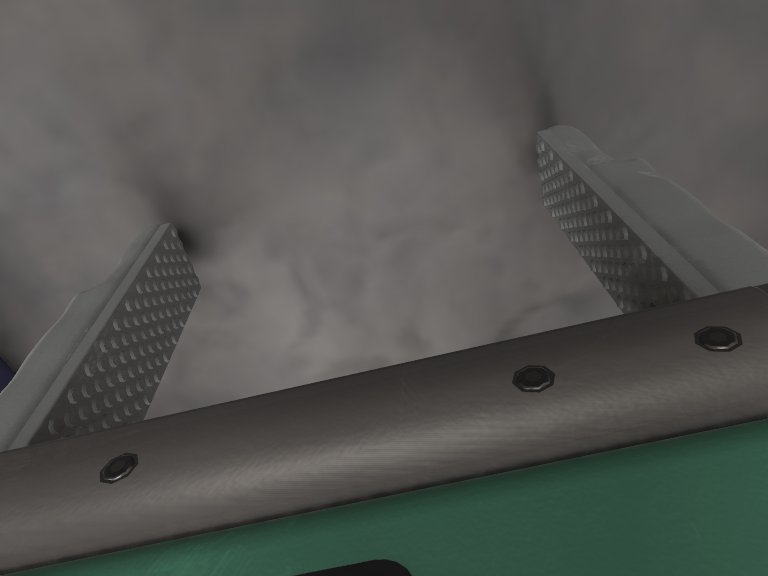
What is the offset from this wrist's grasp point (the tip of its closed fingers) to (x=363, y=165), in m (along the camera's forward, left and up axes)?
(0.003, -0.001, 0.015)

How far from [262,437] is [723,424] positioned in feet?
0.16

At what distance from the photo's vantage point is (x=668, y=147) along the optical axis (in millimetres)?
189

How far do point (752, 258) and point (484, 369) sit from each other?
54mm

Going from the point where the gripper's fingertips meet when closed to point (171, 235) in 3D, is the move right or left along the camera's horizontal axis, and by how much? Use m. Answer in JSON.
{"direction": "left", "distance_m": 0.056}

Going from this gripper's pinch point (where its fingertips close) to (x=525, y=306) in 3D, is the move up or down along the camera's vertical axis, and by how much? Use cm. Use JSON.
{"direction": "down", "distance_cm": 2.9}

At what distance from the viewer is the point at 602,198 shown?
128 mm

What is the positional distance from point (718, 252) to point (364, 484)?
0.07 meters

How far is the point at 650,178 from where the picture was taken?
0.13 metres

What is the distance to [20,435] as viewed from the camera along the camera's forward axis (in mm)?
104

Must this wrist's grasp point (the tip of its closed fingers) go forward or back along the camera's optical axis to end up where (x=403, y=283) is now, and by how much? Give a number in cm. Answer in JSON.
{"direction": "forward", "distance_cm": 2.5}

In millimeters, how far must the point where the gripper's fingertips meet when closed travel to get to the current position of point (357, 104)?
32

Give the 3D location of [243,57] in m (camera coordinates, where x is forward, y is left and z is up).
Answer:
(0.170, 0.040, 0.065)

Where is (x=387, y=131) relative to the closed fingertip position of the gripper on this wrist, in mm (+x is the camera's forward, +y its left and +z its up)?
(-2, -8, 25)

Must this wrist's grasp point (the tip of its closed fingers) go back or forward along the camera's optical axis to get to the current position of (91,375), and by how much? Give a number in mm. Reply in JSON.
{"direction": "back", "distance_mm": 61}

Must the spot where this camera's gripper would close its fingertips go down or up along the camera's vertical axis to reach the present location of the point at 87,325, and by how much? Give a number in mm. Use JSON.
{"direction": "down", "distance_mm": 31}

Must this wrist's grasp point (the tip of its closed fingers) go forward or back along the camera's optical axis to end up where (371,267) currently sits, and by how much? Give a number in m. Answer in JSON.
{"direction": "forward", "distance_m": 0.021}

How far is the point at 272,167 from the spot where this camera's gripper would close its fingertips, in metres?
0.03

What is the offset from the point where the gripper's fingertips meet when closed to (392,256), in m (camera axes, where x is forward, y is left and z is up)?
(0.020, -0.010, -0.012)

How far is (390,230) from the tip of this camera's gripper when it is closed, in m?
0.02
